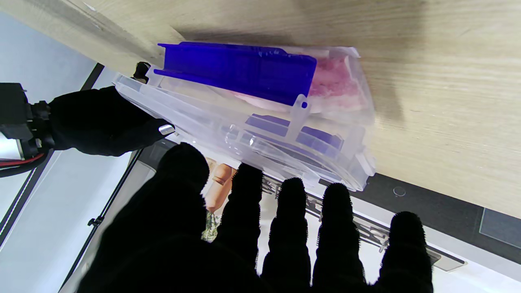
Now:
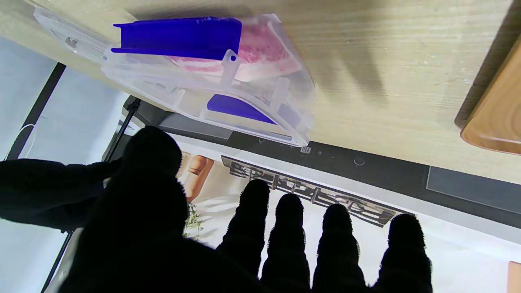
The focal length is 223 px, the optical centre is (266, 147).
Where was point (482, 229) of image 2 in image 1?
out of view
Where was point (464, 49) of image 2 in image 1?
out of view
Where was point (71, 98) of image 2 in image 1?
hidden
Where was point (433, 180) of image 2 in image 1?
[488, 225]
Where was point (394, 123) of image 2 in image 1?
[463, 168]
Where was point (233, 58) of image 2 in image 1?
[304, 105]
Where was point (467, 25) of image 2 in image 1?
out of view
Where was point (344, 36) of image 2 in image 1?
[444, 81]
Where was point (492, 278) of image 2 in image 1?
out of view
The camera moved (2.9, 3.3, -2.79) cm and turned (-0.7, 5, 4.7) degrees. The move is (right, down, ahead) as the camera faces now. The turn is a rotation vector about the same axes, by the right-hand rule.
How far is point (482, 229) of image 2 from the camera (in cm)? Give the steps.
Same point in image 1: out of view, so can't triangulate
Depth ≈ 38.1 cm
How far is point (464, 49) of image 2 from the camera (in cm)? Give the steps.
Same point in image 1: out of view, so can't triangulate
Depth ≈ 13.3 cm
